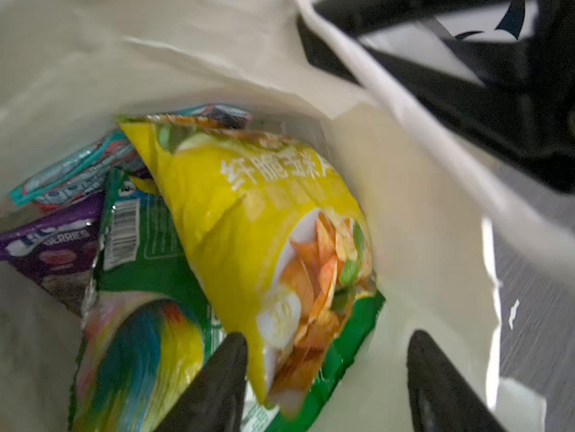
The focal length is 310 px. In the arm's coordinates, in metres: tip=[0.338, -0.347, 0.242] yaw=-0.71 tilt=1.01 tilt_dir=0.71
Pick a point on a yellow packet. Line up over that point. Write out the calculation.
Yellow packet: at (270, 221)
Spot straight below the gripper: (298, 356)
Gap right in the image ~ -0.016 m
Gap up in the image ~ 0.047 m
Image right, in the arm's axes = (cos(yaw), sin(yaw)) = (cos(-0.71), sin(-0.71)) = (0.758, -0.652)
Image up, in the arm's axes = (-sin(yaw), cos(yaw)) = (0.652, 0.758)
Move = gap right * image right + gap up * image up = -0.016 * (0.758, -0.652) + 0.047 * (0.652, 0.758) = (0.019, 0.046) m
Goal = tip + move = (0.338, -0.347) + (0.019, 0.046) = (0.357, -0.301) m
Distance to move = sqrt(0.019**2 + 0.046**2) = 0.050 m
Lined up to begin with (within 0.02 m)? 0.050 >= 0.02, so no
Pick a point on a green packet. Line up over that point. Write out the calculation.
Green packet: at (142, 272)
Spot straight below the gripper: (298, 356)
Gap right in the image ~ -0.077 m
Gap up in the image ~ 0.037 m
Image right, in the arm's axes = (cos(yaw), sin(yaw)) = (cos(-0.71), sin(-0.71)) = (0.758, -0.652)
Image up, in the arm's axes = (-sin(yaw), cos(yaw)) = (0.652, 0.758)
Move = gap right * image right + gap up * image up = -0.077 * (0.758, -0.652) + 0.037 * (0.652, 0.758) = (-0.034, 0.078) m
Goal = tip + move = (0.338, -0.347) + (-0.034, 0.078) = (0.304, -0.269) m
Distance to move = sqrt((-0.034)**2 + 0.078**2) = 0.085 m
Lined up to begin with (within 0.02 m)? 0.085 >= 0.02, so no
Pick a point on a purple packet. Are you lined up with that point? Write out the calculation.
Purple packet: at (48, 247)
Spot straight below the gripper: (298, 356)
Gap right in the image ~ -0.134 m
Gap up in the image ~ 0.053 m
Image right, in the arm's axes = (cos(yaw), sin(yaw)) = (cos(-0.71), sin(-0.71)) = (0.758, -0.652)
Image up, in the arm's axes = (-sin(yaw), cos(yaw)) = (0.652, 0.758)
Move = gap right * image right + gap up * image up = -0.134 * (0.758, -0.652) + 0.053 * (0.652, 0.758) = (-0.067, 0.128) m
Goal = tip + move = (0.338, -0.347) + (-0.067, 0.128) = (0.271, -0.219) m
Distance to move = sqrt((-0.067)**2 + 0.128**2) = 0.144 m
Lined up (within 0.02 m)? 0.144 >= 0.02, so no
